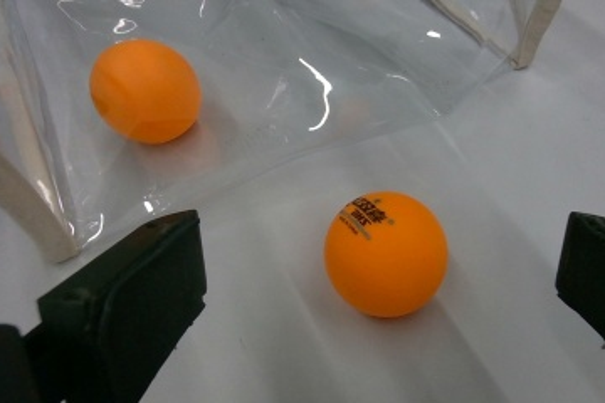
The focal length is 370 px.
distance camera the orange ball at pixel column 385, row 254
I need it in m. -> 0.102 m
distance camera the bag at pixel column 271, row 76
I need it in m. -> 0.186 m
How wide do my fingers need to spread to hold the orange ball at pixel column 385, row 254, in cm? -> 3.7 cm
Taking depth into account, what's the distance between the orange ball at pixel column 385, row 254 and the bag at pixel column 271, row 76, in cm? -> 12.5 cm
